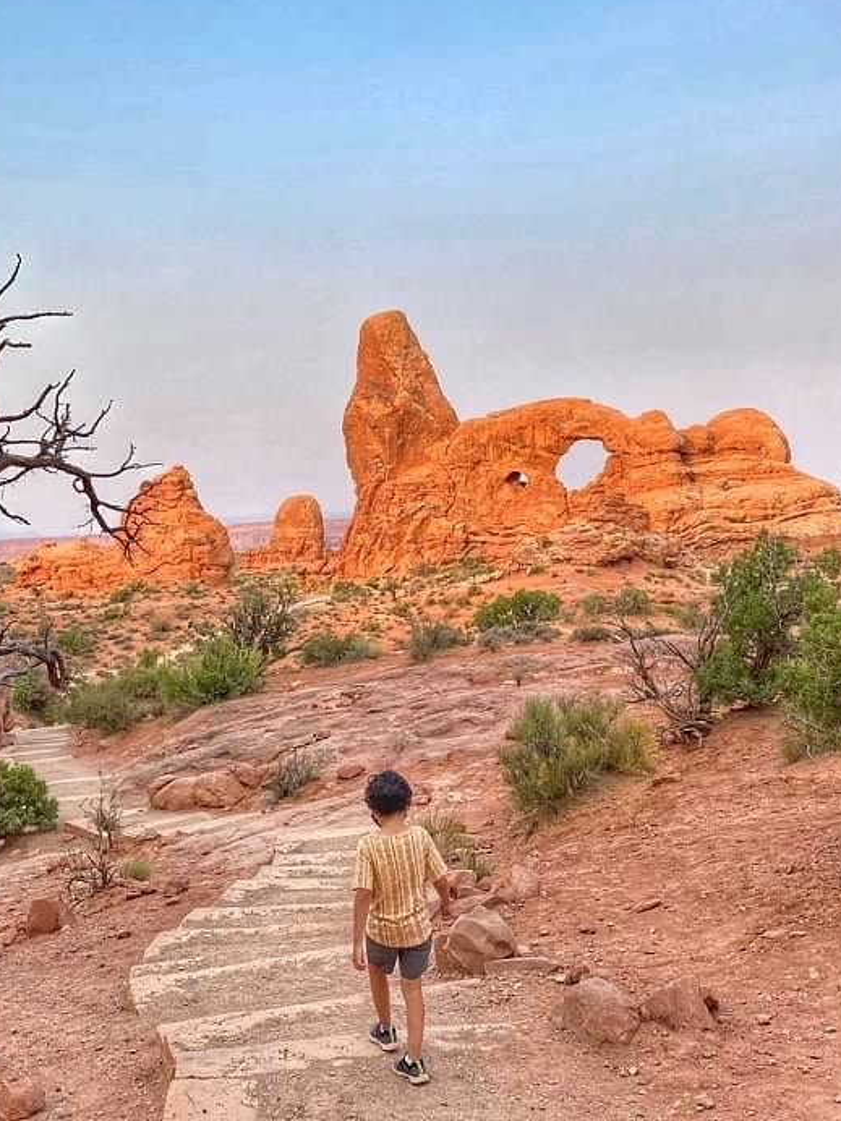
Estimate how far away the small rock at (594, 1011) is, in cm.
404.7
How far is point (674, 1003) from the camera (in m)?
4.043
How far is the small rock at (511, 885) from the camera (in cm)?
630.9
